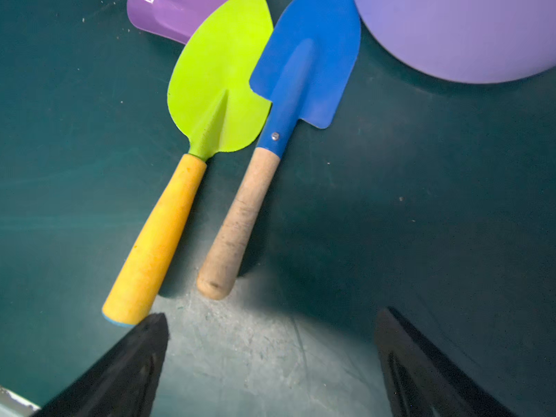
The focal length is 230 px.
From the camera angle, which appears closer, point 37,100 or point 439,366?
point 439,366

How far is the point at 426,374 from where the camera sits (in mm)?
73

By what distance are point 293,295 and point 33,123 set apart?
24.5cm

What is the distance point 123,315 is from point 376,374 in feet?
0.506

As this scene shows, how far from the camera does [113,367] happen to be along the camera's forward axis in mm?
64

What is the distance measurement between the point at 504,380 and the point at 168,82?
0.933 feet

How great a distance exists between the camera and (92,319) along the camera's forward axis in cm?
16.3

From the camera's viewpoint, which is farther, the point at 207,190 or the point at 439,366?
the point at 207,190

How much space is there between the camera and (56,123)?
174 mm

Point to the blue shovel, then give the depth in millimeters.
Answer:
[305,65], 160 millimeters

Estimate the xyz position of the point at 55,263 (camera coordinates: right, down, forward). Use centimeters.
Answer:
(-17.2, 3.9, 16.7)

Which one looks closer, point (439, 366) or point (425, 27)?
point (439, 366)

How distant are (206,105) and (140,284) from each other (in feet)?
0.389

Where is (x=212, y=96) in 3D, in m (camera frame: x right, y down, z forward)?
(-0.048, -0.075, 0.162)

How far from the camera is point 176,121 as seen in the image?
0.163m

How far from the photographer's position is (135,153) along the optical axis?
6.66 inches

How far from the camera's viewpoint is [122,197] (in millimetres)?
168

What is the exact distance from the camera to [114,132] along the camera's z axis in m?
0.171
